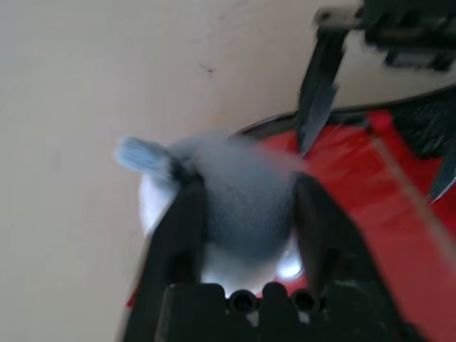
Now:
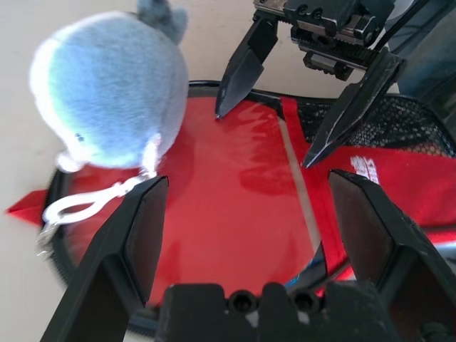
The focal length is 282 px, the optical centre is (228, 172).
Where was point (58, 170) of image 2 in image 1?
hidden
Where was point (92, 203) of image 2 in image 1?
hidden
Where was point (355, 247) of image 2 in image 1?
on the gripper
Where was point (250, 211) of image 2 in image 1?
hidden
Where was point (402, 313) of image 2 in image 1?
on the gripper
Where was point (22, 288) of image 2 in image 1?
out of view
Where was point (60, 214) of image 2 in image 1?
hidden
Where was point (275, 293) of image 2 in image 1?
on the gripper
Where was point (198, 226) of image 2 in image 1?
hidden
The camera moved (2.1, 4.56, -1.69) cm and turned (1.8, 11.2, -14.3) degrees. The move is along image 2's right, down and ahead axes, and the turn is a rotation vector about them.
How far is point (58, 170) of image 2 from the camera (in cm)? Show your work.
Match in image 1: hidden, so can't triangulate
Depth ≈ 19.5 cm
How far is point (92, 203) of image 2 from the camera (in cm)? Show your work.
Match in image 1: hidden, so can't triangulate
Depth ≈ 18.1 cm
